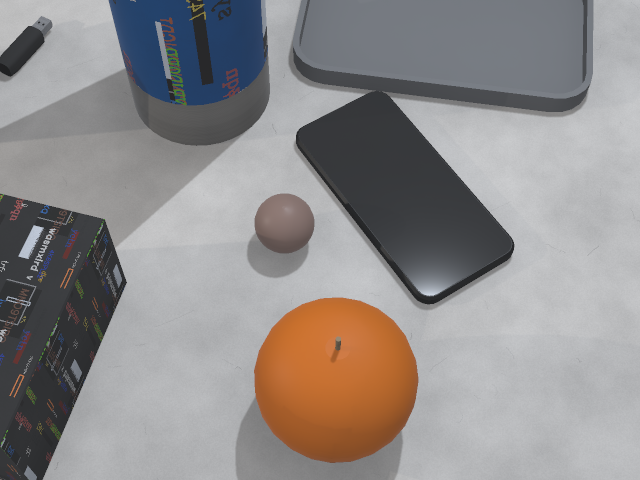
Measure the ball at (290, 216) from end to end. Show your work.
True size ≈ 3.4 cm
Opposite edges: (263, 244), (305, 202)
Size in the image = √((305 − 263)² + (244 − 202)²) = 59 px
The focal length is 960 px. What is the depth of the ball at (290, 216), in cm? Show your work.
Distance from the camera = focal length × true size ÷ size in the image = 960 × 3.4 ÷ 59 = 55.3 cm
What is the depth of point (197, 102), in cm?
56.2
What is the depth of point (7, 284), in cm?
46.9
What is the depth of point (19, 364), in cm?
44.7
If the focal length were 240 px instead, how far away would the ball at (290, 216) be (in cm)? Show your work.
Distance from the camera = focal length × true size ÷ size in the image = 240 × 3.4 ÷ 59 = 13.8 cm
